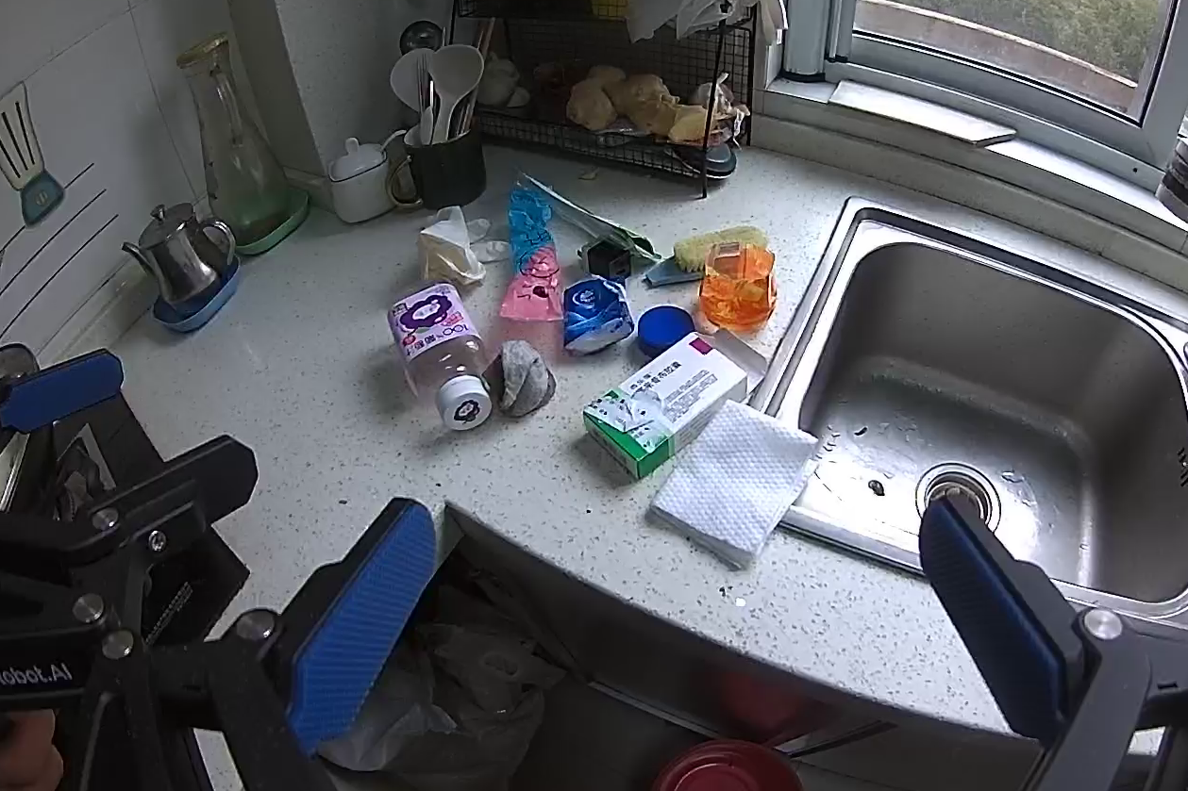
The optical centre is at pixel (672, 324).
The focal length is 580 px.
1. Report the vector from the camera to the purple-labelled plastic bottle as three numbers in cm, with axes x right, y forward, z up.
[-17.4, 39.5, -1.5]
